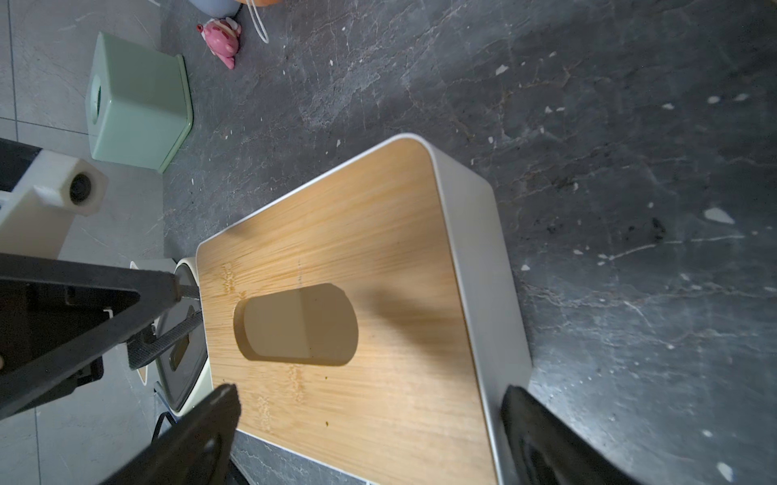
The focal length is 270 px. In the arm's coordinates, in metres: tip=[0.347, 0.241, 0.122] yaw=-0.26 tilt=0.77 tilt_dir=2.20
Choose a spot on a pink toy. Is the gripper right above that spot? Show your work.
Pink toy: at (222, 31)
Going straight down, the gripper lands at: (393, 384)
Offset right in the image ≈ -0.279 m
Offset up in the image ≈ 0.280 m
Image right, in the arm's axes = (cos(yaw), sin(yaw)) = (cos(-0.26), sin(-0.26)) = (0.966, -0.257)
Image up, in the arm's axes = (-sin(yaw), cos(yaw)) = (0.257, 0.966)
Move = offset right × image right + offset up × image up = -0.279 × (0.966, -0.257) + 0.280 × (0.257, 0.966) = (-0.198, 0.342) m
New position = tip + move = (0.347, 0.241) + (-0.198, 0.342) = (0.149, 0.583) m
Length of the move = √((-0.198)² + 0.342²) = 0.395 m
Lined up (within 0.02 m)? 0.395 ≥ 0.02, so no
